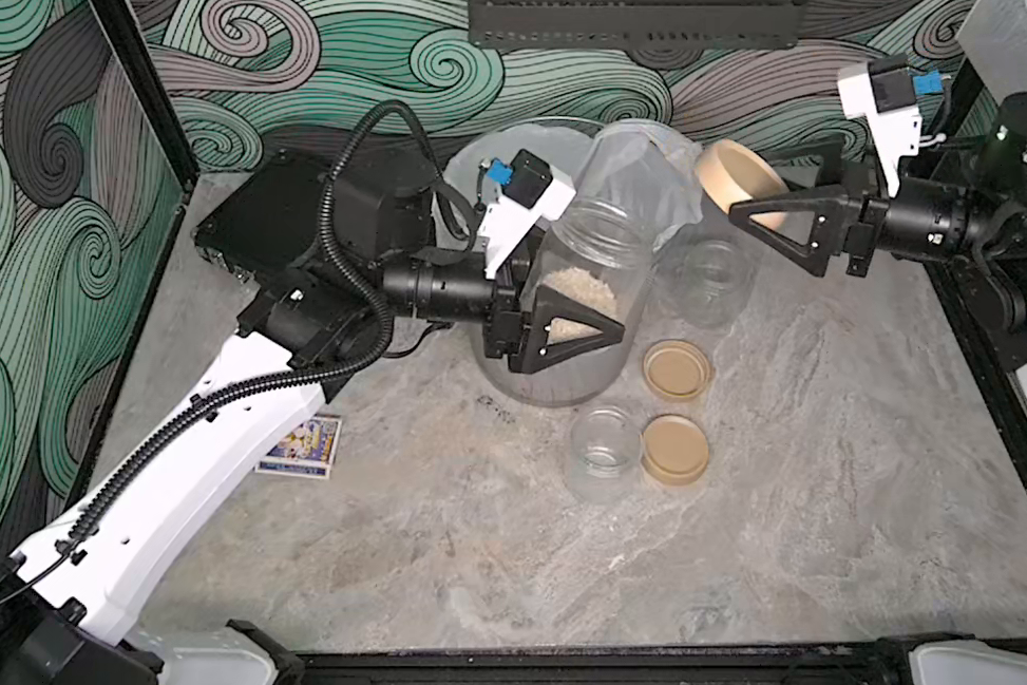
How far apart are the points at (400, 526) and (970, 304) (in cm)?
63.8
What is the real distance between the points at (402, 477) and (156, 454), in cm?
50.7
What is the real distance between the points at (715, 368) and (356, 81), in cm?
66.4
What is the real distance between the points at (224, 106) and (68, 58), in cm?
25.0
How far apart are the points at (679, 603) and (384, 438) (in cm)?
38.7
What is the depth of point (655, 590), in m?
0.83
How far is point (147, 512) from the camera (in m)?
0.43
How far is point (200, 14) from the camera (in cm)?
106.0
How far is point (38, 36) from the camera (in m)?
0.90
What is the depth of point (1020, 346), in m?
0.48
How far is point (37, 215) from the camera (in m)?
0.90
